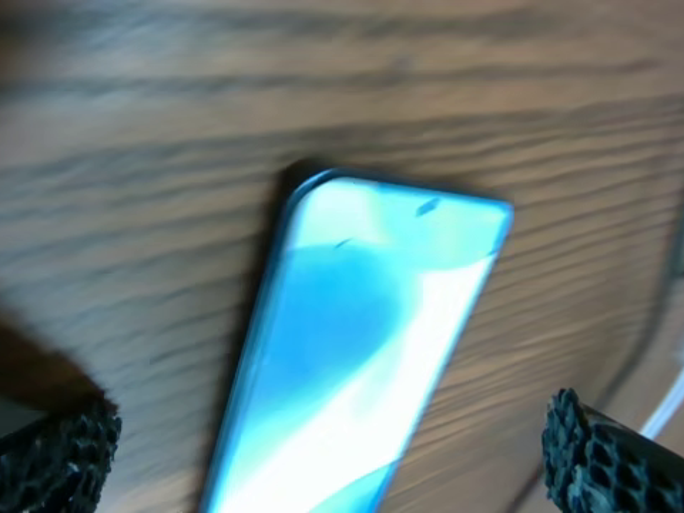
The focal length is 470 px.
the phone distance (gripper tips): 0.04m.
